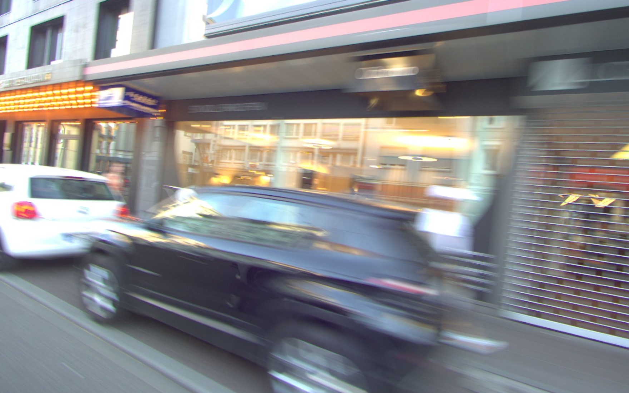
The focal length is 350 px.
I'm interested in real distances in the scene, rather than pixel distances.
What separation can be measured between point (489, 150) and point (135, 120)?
9.38 m

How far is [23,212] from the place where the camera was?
4.62 m

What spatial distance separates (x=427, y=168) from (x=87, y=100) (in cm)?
1045

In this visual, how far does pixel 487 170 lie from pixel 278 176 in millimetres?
4074

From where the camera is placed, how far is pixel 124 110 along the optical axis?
8.50 meters

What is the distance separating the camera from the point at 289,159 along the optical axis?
7.82m

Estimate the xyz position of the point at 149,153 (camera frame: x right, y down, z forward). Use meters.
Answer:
(-4.59, -1.14, 9.78)

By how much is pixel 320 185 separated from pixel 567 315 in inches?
491

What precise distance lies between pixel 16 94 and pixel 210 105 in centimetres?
711

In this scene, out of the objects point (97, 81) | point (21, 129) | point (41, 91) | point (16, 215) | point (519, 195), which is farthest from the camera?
point (21, 129)

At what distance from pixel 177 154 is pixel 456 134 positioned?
287 inches

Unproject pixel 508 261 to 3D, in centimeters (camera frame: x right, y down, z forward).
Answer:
(286, 92, 520)

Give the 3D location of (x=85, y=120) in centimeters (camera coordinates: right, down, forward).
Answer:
(-768, -245, 1180)

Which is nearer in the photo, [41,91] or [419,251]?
[419,251]

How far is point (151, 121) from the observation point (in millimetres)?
9781

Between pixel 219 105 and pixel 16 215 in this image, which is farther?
pixel 219 105

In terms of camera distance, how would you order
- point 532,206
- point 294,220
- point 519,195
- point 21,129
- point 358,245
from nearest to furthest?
1. point 358,245
2. point 294,220
3. point 519,195
4. point 532,206
5. point 21,129

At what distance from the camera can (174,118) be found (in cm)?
932

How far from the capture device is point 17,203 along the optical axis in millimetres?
4613

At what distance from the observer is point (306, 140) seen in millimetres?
10430

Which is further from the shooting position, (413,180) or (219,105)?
(413,180)

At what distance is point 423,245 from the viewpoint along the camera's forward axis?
251cm

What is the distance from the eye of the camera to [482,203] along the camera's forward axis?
18.4 ft
